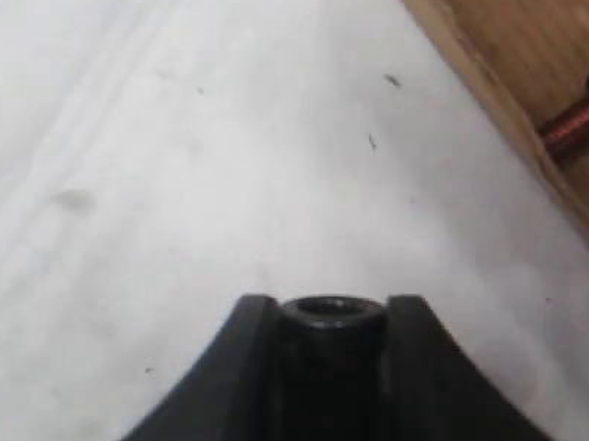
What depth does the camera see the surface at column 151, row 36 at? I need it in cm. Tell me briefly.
Looks like 18.4 centimeters.
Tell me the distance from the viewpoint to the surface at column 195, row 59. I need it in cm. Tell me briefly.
18.4 centimeters from the camera.
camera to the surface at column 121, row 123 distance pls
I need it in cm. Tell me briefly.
18.7 centimeters or so.
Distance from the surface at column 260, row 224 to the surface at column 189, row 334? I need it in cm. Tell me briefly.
Close to 3.3 centimeters.
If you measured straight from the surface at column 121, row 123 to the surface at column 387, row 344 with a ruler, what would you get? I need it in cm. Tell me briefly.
10.6 centimeters
